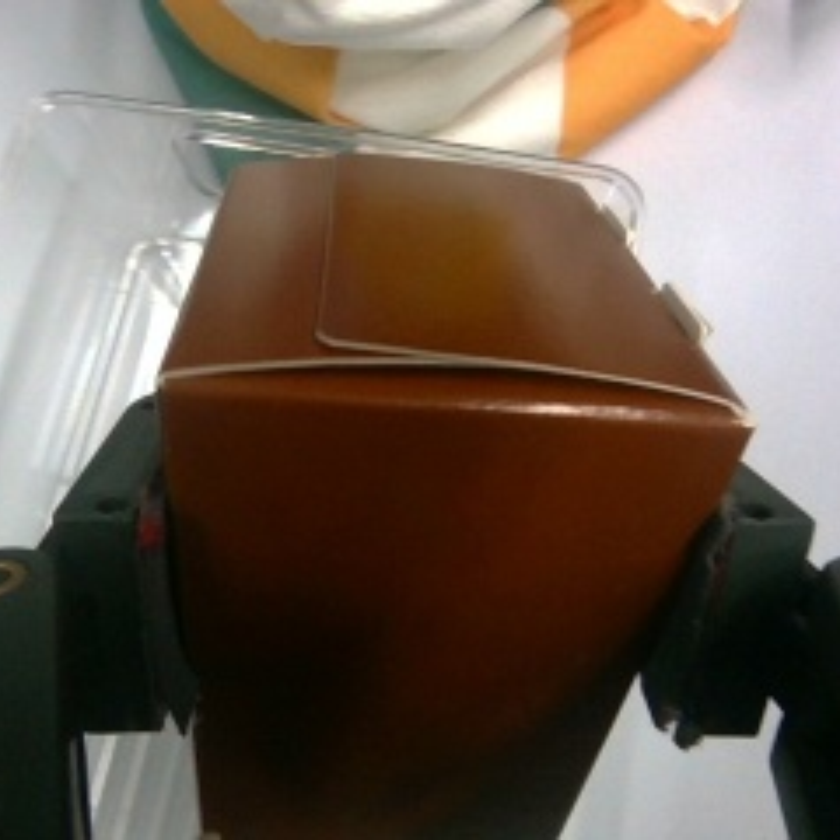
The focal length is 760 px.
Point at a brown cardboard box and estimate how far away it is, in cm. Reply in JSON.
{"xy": [456, 421], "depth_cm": 7.0}
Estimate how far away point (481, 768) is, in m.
0.092
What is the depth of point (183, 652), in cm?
8.4
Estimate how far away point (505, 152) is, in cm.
23.7
